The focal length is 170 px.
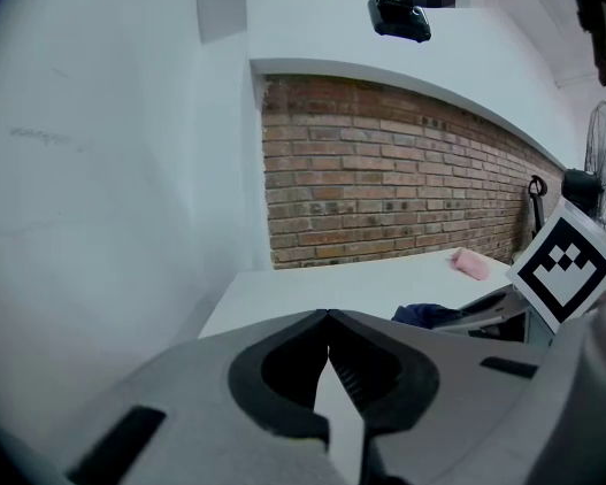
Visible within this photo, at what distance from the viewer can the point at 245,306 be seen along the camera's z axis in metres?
0.336

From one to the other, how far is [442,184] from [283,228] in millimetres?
780

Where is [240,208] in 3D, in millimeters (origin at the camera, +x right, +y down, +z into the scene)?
(-163, -86, 442)

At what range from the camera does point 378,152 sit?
607 millimetres

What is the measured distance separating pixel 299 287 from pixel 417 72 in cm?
85.2

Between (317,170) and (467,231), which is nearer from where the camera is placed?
(317,170)

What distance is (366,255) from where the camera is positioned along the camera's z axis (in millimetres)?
719

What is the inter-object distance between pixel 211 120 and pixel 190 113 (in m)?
0.067

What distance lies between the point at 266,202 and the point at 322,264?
13.10 inches

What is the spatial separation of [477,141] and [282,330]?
1.279 meters

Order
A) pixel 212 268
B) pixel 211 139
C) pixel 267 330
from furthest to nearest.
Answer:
1. pixel 212 268
2. pixel 211 139
3. pixel 267 330

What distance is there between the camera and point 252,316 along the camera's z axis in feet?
0.999

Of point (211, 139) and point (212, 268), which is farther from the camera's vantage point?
point (212, 268)

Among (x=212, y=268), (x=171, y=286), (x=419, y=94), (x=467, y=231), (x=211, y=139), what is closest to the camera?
(x=171, y=286)

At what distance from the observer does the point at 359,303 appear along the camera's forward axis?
12.38 inches

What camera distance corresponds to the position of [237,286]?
1.345 feet

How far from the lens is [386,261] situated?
477 mm

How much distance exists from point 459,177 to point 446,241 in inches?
13.98

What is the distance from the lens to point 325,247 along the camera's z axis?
694mm

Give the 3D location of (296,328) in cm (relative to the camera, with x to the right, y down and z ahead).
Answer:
(-0.4, 4.4, 8.7)

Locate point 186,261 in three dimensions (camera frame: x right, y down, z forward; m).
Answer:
(-0.288, 0.051, 0.400)

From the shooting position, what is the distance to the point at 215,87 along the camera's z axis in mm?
346

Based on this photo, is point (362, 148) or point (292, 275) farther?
point (362, 148)
